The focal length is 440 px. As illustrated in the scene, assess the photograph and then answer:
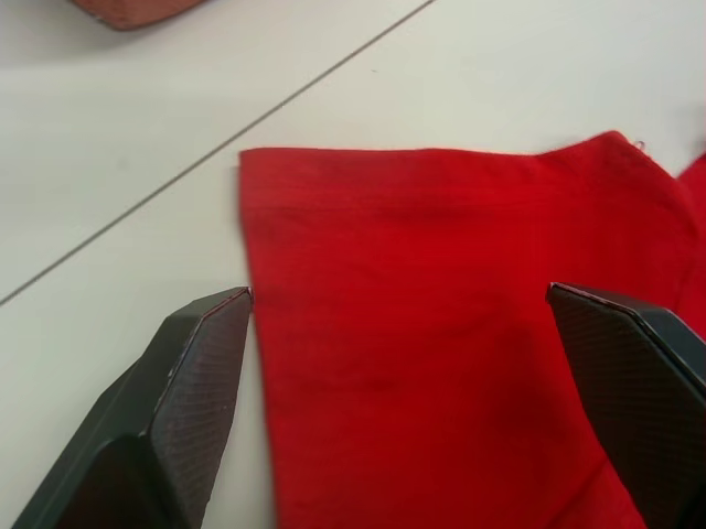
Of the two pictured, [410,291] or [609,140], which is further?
[609,140]

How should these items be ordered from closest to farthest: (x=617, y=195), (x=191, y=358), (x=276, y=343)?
1. (x=191, y=358)
2. (x=276, y=343)
3. (x=617, y=195)

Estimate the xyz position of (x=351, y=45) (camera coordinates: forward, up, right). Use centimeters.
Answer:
(17.2, 8.7, 0.0)

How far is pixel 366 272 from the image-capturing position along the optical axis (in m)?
0.10

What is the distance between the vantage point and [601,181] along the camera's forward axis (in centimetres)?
14.0

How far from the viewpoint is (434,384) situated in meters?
0.10

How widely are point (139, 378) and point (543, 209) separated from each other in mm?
115

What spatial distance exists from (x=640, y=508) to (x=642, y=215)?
0.10m

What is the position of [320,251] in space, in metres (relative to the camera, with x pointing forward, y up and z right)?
(0.107, 0.003, -0.008)

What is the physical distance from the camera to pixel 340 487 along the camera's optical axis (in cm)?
8.5

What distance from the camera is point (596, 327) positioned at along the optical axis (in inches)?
3.12

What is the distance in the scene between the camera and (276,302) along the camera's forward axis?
0.10m

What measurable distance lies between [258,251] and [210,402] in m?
0.05

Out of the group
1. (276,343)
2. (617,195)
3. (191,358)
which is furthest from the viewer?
(617,195)

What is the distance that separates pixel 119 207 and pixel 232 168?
34 mm

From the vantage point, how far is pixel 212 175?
0.426 ft

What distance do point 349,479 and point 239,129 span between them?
0.356 ft

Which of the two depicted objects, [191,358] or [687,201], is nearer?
[191,358]

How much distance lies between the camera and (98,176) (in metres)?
0.13

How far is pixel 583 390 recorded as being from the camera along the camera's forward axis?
0.271 ft

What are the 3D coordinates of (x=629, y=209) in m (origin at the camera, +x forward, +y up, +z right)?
(0.134, 0.017, 0.087)

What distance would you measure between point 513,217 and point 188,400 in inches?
3.98

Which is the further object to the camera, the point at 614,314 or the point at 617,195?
the point at 617,195
